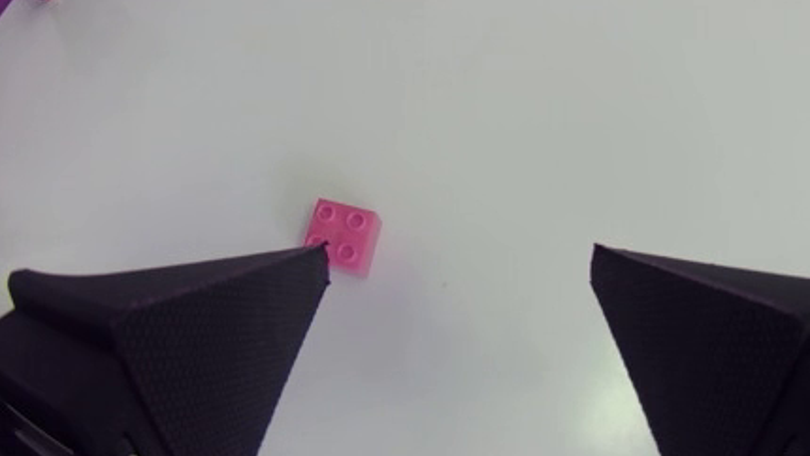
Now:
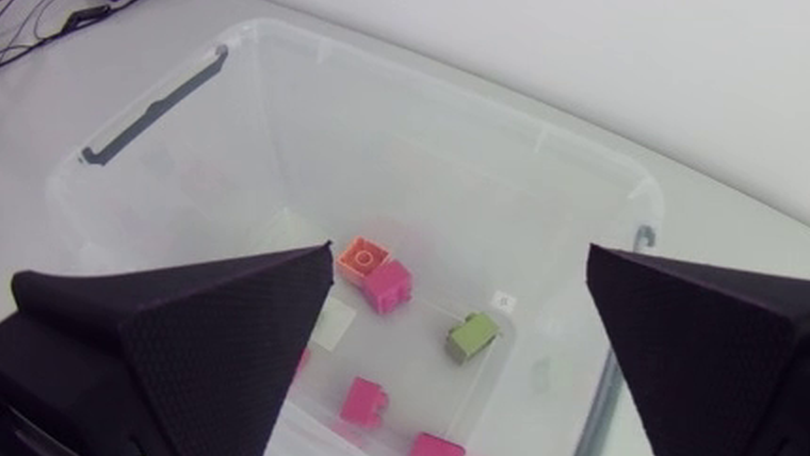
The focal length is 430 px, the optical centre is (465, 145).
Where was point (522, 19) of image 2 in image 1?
out of view
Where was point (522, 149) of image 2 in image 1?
out of view
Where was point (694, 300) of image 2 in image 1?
on the gripper
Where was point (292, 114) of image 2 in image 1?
out of view
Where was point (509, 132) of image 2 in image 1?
out of view
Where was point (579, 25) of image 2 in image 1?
out of view
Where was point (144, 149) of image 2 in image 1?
out of view
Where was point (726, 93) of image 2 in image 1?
out of view
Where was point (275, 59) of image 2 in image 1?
out of view
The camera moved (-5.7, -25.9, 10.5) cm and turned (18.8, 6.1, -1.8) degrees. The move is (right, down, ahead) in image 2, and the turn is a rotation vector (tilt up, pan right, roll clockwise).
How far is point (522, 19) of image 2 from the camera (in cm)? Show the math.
In image 1: out of view, so can't triangulate
Depth ≈ 48.1 cm
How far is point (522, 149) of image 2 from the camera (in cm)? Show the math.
In image 1: out of view, so can't triangulate
Depth ≈ 22.4 cm
